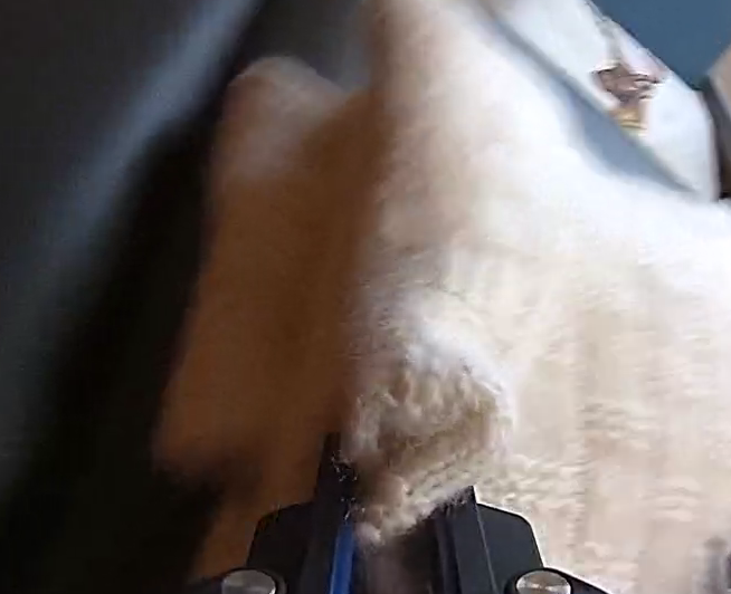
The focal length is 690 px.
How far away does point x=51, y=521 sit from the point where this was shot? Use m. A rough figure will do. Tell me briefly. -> That's 0.15 metres.
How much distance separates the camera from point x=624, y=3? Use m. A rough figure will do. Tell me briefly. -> It's roughly 0.95 metres from the lens.
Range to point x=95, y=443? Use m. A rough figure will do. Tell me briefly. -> Roughly 0.16 metres.
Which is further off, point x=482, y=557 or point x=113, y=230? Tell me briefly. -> Point x=113, y=230 is further away.
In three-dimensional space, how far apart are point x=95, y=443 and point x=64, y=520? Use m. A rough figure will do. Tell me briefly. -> Around 0.02 metres, point to point.
